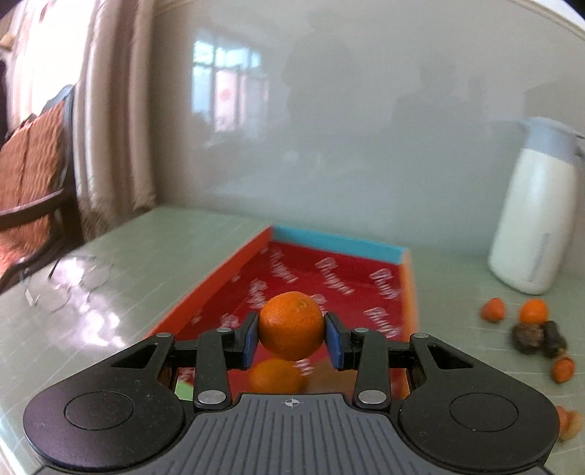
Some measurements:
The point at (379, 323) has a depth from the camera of 10.3 inches.
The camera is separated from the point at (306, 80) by 16.7 inches.
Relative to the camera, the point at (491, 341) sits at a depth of 9.0 inches.
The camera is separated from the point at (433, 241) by 17.9 inches.
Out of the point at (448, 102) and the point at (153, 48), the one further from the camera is the point at (153, 48).
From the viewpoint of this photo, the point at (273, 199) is 21.2 inches away.
